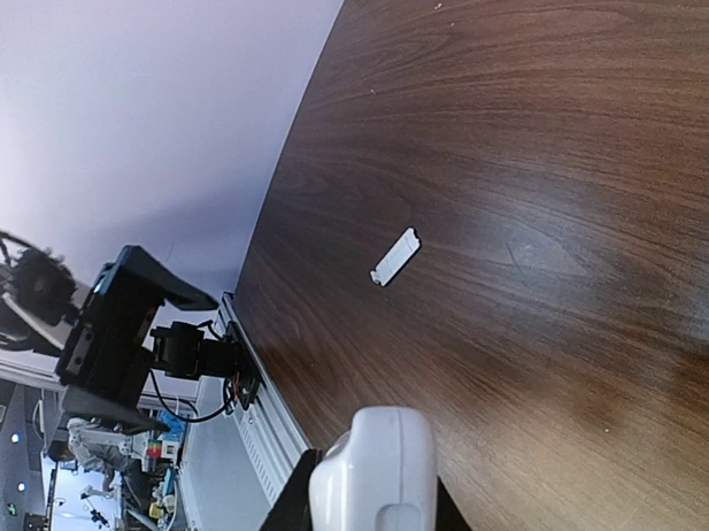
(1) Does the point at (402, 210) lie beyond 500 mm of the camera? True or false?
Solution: false
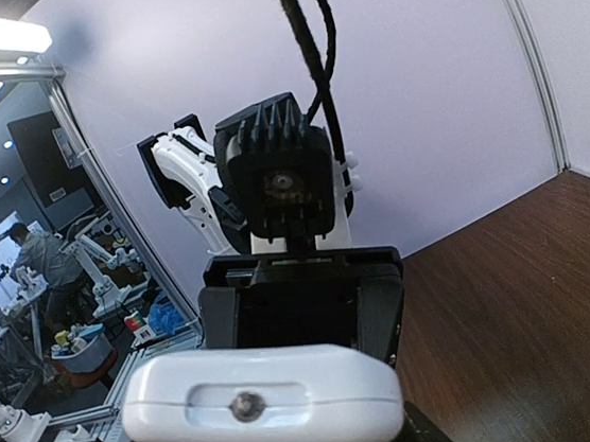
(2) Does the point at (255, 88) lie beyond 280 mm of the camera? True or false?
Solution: true
